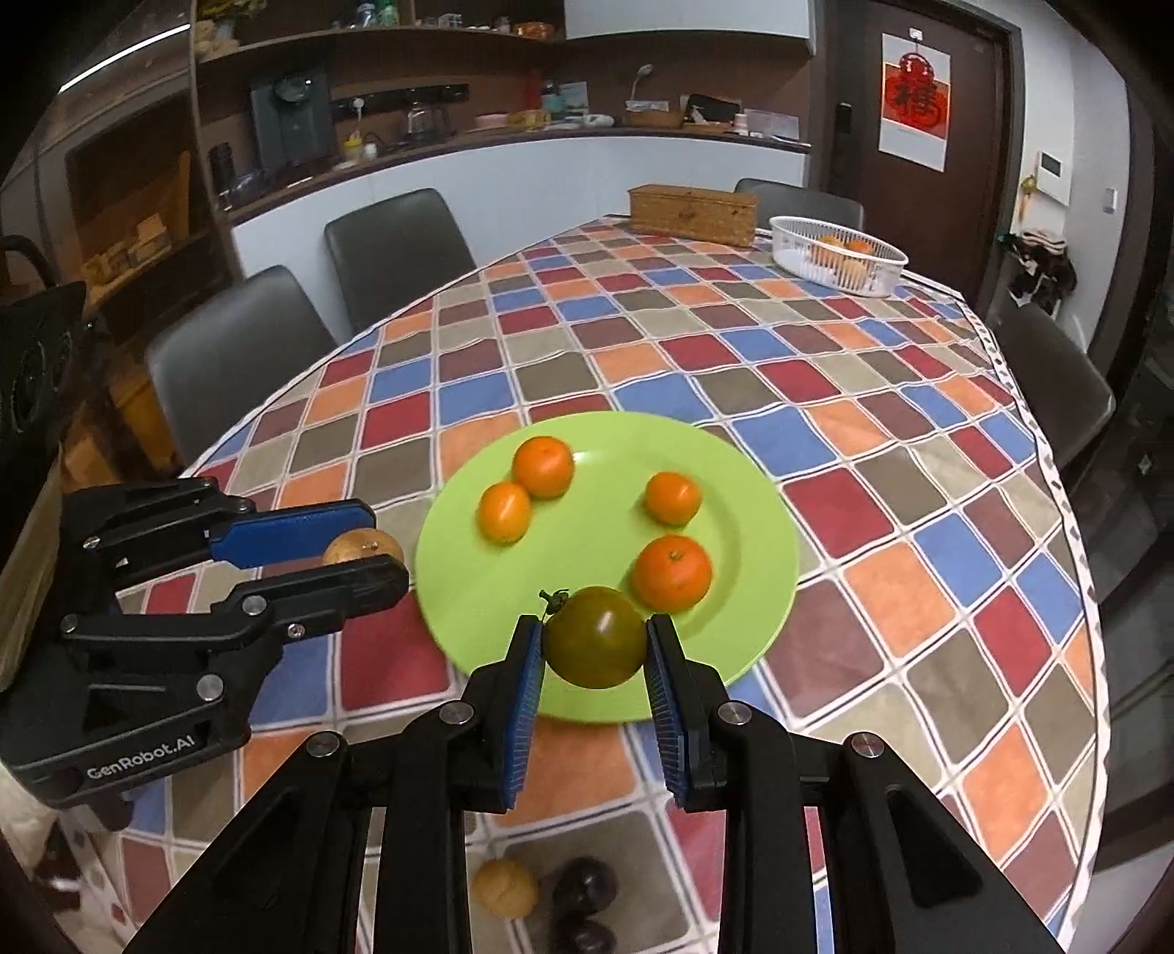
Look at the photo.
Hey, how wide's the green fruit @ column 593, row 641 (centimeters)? Roughly 2.6 centimeters.
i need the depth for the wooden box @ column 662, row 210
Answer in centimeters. Roughly 75.2 centimeters.
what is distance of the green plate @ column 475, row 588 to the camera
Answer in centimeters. Roughly 24.0 centimeters.
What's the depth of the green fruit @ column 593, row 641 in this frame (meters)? Roughly 0.107 meters.
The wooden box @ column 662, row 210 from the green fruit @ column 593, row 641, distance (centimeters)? Roughly 90.3 centimeters.
